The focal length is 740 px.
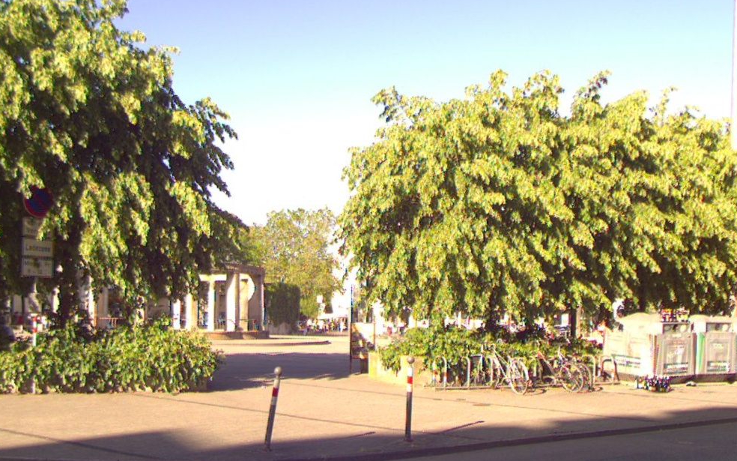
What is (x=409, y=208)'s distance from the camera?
1676 centimetres

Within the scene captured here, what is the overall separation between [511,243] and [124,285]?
833 centimetres

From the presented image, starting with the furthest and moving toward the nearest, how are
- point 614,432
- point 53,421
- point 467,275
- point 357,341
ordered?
point 357,341, point 467,275, point 614,432, point 53,421

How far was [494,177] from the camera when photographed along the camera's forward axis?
1587 cm

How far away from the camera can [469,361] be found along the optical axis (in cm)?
1637

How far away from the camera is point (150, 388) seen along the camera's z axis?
43.1ft

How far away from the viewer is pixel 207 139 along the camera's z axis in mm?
15064

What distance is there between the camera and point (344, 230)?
17.9 meters

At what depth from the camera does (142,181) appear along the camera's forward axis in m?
13.1

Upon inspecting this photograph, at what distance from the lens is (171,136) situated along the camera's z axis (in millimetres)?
13903

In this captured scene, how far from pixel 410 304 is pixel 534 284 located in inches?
106

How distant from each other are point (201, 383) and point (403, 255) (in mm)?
5378

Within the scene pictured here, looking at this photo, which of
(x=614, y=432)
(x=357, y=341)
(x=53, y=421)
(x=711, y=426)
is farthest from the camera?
(x=357, y=341)

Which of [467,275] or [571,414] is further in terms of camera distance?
[467,275]

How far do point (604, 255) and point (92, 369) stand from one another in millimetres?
11963

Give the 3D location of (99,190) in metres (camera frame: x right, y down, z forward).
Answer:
(-4.74, -0.69, 12.73)

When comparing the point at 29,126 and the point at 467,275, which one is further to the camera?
the point at 467,275

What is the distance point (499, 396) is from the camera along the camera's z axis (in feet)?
45.1

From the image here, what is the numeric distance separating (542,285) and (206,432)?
33.4 ft

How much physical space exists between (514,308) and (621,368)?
141 inches

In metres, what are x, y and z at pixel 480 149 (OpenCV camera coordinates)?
(2.36, -1.63, 16.27)

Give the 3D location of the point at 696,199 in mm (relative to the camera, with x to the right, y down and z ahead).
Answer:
(8056, -693, 19109)

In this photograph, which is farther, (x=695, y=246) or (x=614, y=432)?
(x=695, y=246)
